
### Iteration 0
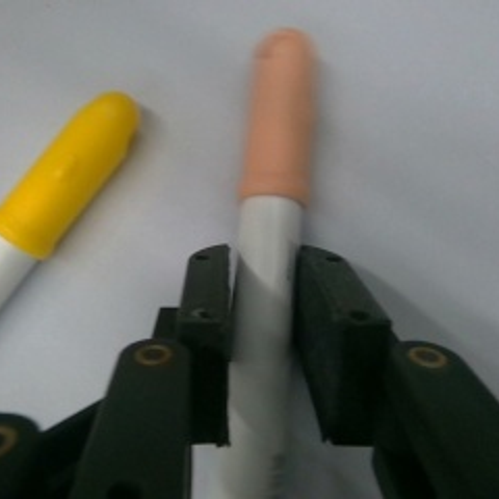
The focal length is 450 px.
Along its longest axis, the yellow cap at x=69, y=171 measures 1.8 inches.

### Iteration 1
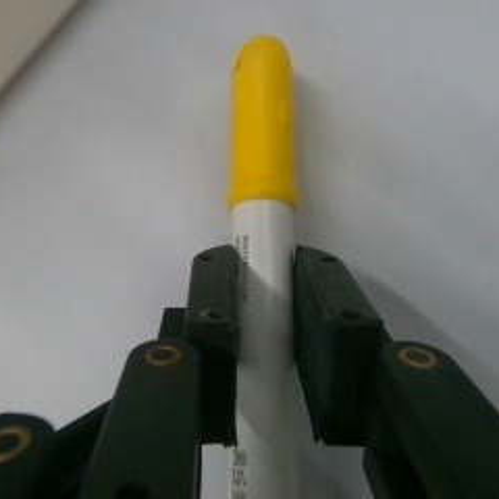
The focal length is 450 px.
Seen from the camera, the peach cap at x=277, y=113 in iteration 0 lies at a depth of 4.6 inches.
